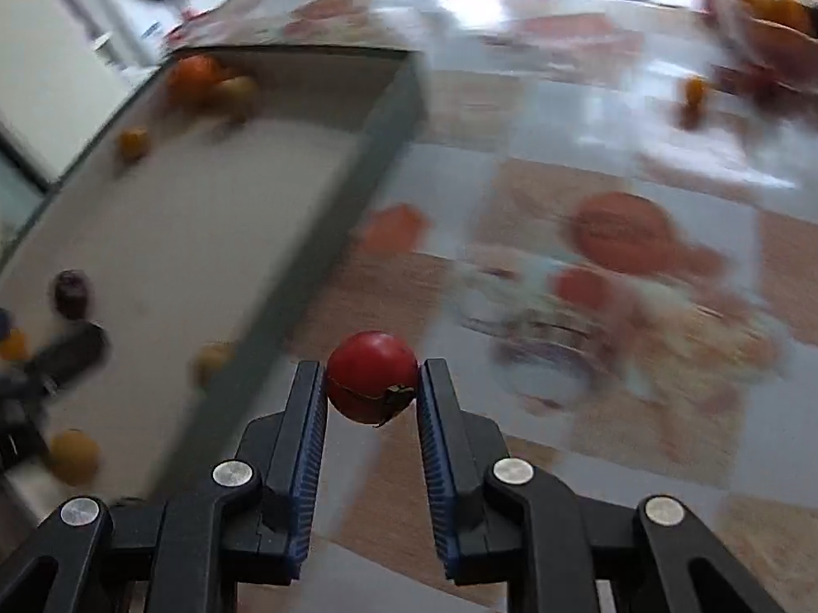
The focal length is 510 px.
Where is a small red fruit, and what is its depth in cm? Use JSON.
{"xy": [369, 370], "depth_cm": 11.4}
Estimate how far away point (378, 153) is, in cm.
23.8
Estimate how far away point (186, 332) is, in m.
0.23
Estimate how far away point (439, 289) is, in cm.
21.1
